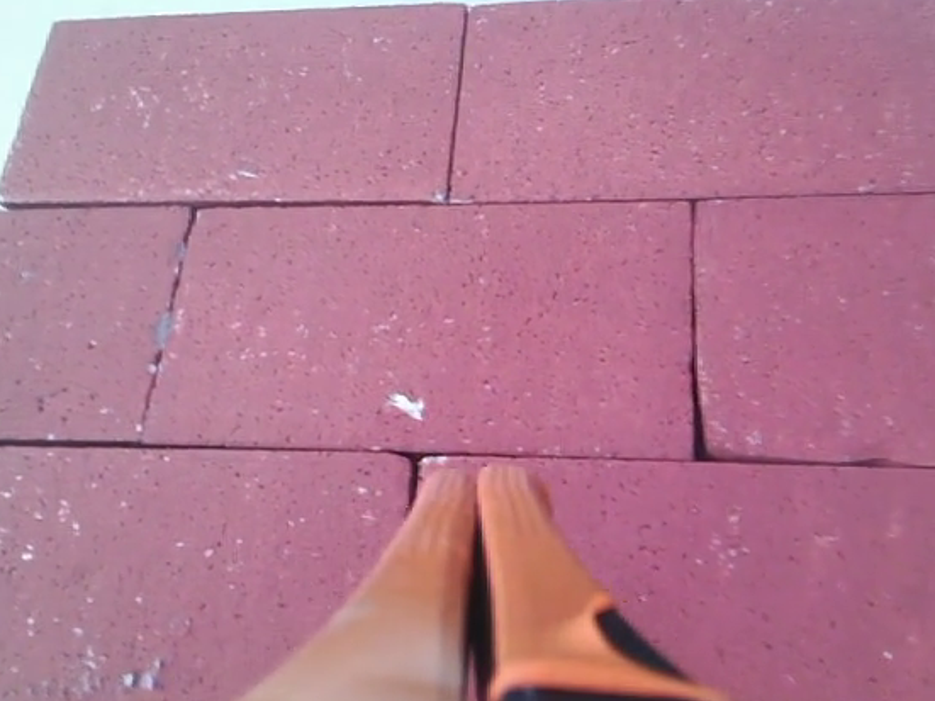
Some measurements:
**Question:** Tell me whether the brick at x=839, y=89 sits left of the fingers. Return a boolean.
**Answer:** False

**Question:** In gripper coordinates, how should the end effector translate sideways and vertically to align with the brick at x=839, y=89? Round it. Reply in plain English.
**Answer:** The in-plane displacement from the gripper axis to the brick at x=839, y=89 amounts to 16 cm to the right and 3 cm up.

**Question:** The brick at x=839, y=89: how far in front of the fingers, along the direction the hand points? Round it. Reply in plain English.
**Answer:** Depth-wise, along the approach, the brick at x=839, y=89 lies in front of the fingers by 29 cm.

